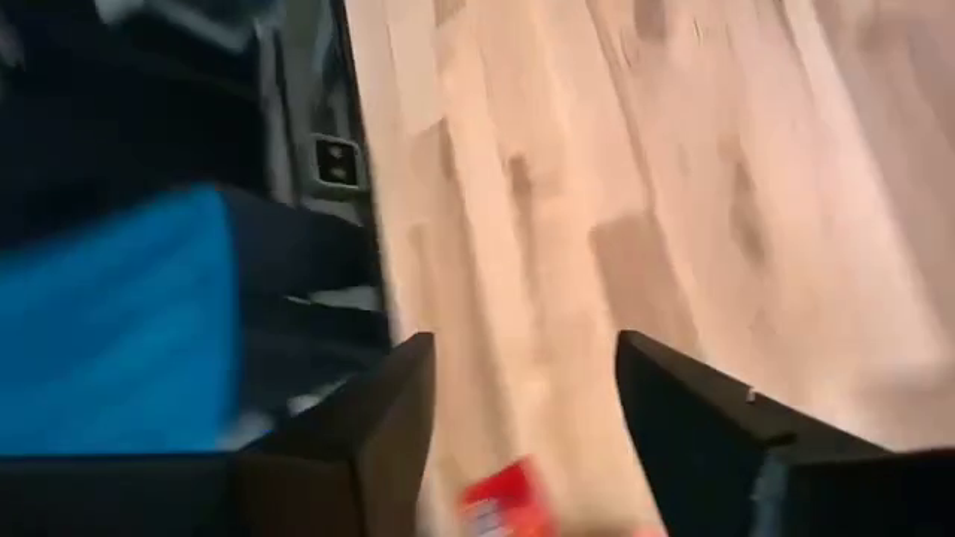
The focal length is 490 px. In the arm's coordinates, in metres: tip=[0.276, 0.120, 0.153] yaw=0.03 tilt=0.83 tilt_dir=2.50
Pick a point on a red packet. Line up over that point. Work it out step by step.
Red packet: at (502, 504)
Going straight down, the gripper lands at: (731, 340)
Gap right in the picture ≈ -0.141 m
Gap up in the picture ≈ -0.108 m
Picture right, in the arm's axes = (cos(yaw), sin(yaw)) = (cos(0.03), sin(0.03)) = (1.000, 0.030)
Picture up, in the arm's axes = (-sin(yaw), cos(yaw)) = (-0.030, 1.000)
Move = gap right × picture right + gap up × picture up = -0.141 × (1.000, 0.030) + (-0.108) × (-0.030, 1.000) = (-0.138, -0.112) m
Goal = tip + move = (0.276, 0.120) + (-0.138, -0.112) = (0.138, 0.008) m
Distance to move = √((-0.138)² + (-0.112)²) = 0.178 m
Lined up already (within 0.02 m)? 0.178 ≥ 0.02, so no
